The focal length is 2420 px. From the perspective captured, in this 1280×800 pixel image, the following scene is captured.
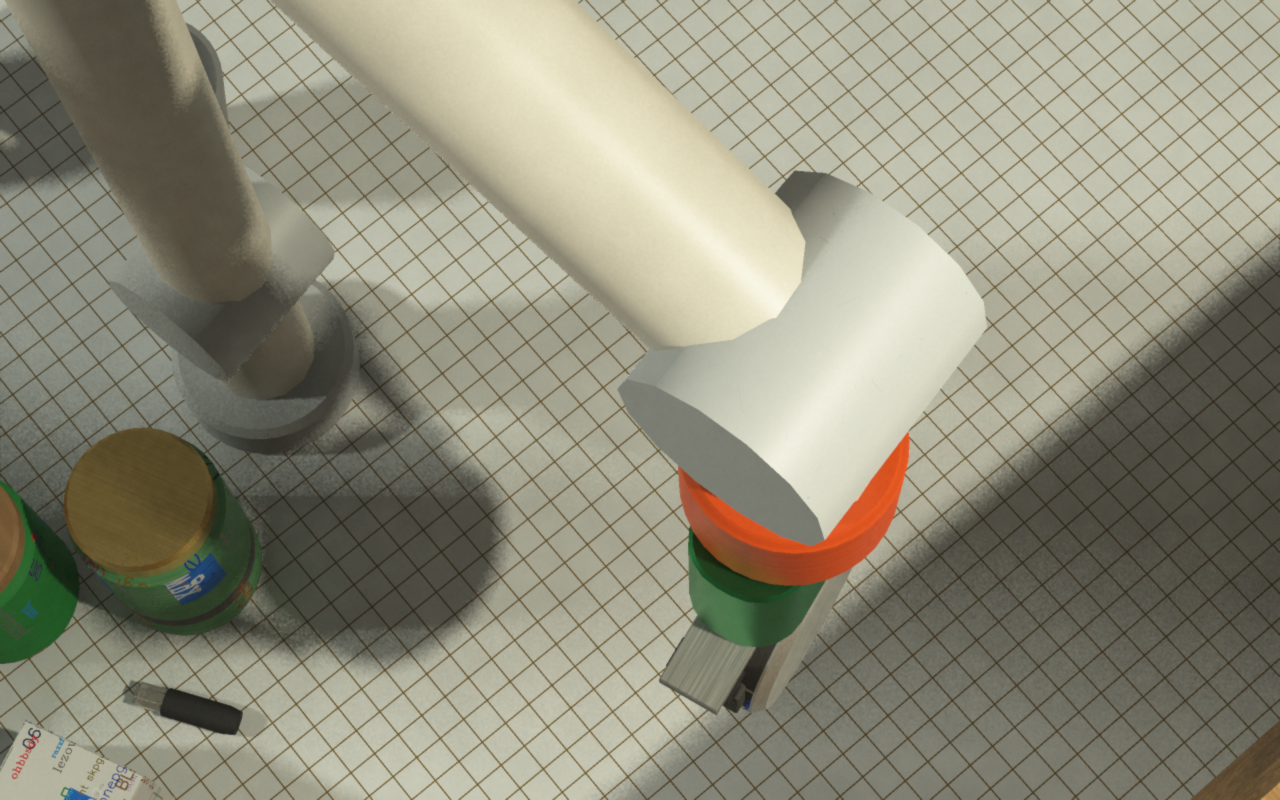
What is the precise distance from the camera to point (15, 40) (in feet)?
4.30

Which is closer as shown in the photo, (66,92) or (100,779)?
(66,92)

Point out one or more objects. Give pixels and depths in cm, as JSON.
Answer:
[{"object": "jar", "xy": [162, 531], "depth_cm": 109.1}]

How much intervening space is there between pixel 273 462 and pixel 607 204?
0.65 metres

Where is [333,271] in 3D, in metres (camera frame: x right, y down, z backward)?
(-0.161, -0.068, -1.272)

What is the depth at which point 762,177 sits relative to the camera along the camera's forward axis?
1287 millimetres

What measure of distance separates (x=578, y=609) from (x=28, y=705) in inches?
10.95

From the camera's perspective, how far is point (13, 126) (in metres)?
1.30

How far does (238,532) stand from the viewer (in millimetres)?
1149

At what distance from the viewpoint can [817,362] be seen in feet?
2.08

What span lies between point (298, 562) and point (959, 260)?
378mm

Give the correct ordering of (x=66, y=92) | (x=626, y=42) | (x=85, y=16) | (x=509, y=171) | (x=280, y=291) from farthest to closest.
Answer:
(x=626, y=42), (x=280, y=291), (x=66, y=92), (x=85, y=16), (x=509, y=171)

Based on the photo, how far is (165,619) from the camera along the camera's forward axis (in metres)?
1.17

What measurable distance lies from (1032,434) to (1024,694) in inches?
5.33

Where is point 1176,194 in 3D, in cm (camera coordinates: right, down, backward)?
(28.5, -10.9, -128.4)

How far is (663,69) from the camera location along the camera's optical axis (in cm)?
130.6

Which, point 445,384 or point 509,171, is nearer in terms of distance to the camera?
point 509,171

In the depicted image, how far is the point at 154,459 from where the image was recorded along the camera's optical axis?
1101mm
